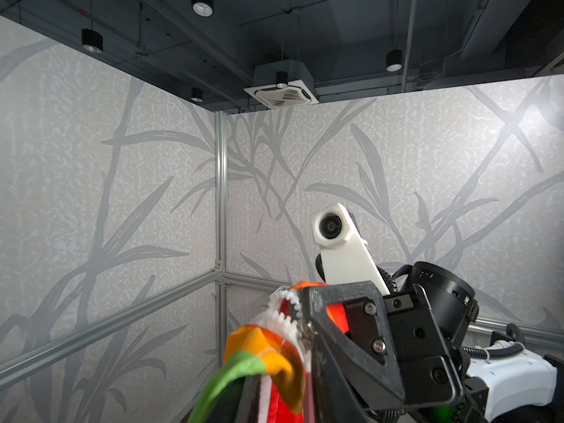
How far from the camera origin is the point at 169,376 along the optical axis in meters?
0.75

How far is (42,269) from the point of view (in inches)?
18.35

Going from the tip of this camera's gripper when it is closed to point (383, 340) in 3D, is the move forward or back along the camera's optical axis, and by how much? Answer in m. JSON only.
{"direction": "forward", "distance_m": 0.048}

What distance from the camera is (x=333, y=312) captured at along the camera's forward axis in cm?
14.4

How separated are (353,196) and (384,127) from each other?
0.20 m

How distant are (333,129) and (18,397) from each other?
0.90 m

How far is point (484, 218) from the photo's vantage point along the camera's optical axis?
1.967 ft

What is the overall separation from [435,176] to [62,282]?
0.91 metres

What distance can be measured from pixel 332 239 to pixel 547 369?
34.0cm

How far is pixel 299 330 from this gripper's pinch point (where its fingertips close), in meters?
0.01

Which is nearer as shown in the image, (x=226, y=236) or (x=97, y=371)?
(x=97, y=371)

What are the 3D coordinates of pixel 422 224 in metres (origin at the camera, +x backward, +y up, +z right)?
(-0.658, -0.035, 0.395)

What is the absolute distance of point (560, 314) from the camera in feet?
1.81

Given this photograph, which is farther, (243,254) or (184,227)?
(243,254)

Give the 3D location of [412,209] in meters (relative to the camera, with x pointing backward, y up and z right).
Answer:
(-0.666, 0.004, 0.371)

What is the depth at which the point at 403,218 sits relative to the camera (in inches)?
26.65

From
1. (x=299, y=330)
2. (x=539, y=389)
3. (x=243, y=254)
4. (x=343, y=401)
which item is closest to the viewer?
(x=343, y=401)

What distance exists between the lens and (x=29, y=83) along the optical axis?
0.43 metres

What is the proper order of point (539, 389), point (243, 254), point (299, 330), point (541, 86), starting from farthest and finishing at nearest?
1. point (243, 254)
2. point (541, 86)
3. point (539, 389)
4. point (299, 330)

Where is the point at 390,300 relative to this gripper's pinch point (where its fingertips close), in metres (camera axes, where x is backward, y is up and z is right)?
(-0.083, -0.012, 0.081)

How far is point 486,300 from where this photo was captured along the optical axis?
610 mm

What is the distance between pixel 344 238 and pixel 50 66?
61.8cm

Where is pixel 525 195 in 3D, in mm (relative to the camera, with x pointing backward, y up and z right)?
(-563, 37, 591)

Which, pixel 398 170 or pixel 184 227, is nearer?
pixel 398 170

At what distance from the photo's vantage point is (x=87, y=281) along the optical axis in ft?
1.76

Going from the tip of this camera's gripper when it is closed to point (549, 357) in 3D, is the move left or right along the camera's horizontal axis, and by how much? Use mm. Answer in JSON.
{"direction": "right", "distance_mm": 350}

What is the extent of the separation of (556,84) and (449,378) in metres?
0.76
